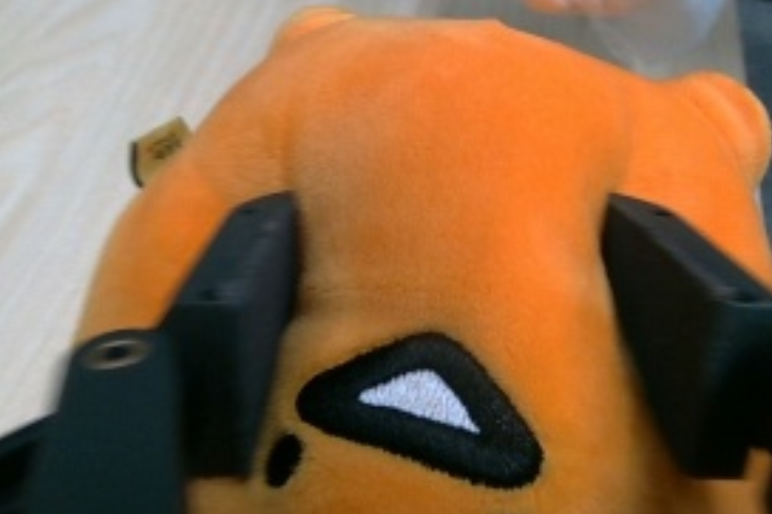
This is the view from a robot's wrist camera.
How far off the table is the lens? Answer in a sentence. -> The camera is 15.7 cm above the table.
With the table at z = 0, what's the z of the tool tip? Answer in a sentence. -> The tool tip's height over the table is 6.1 cm.
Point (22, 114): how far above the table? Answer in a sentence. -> Relative to the table, the height of point (22, 114) is 0.0 cm.
